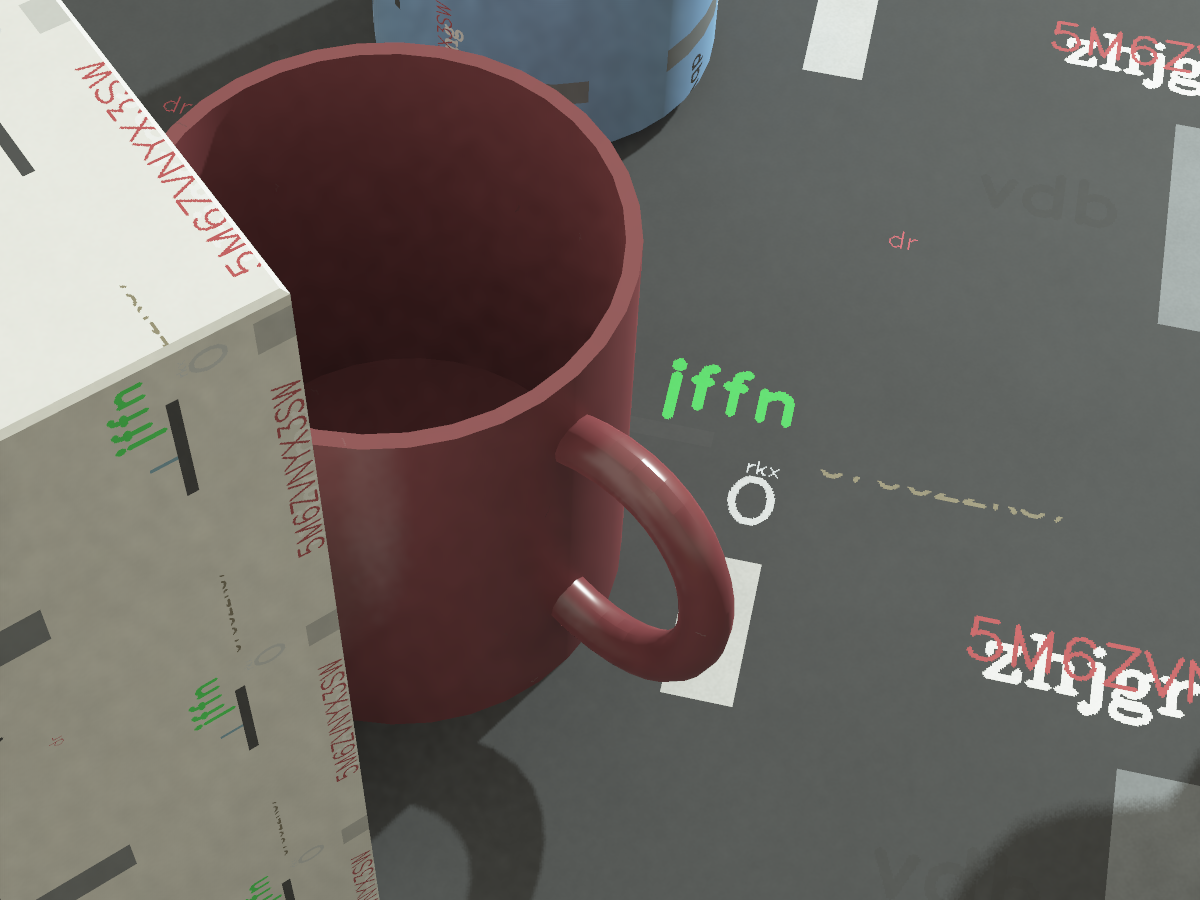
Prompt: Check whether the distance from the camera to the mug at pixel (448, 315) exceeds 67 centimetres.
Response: no

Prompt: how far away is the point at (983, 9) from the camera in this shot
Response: roughly 54.5 centimetres

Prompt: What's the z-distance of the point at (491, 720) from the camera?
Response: roughly 42.9 centimetres

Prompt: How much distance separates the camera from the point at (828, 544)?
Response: roughly 45.5 centimetres

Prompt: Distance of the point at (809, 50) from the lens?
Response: roughly 53.6 centimetres

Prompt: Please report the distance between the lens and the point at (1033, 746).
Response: roughly 43.0 centimetres

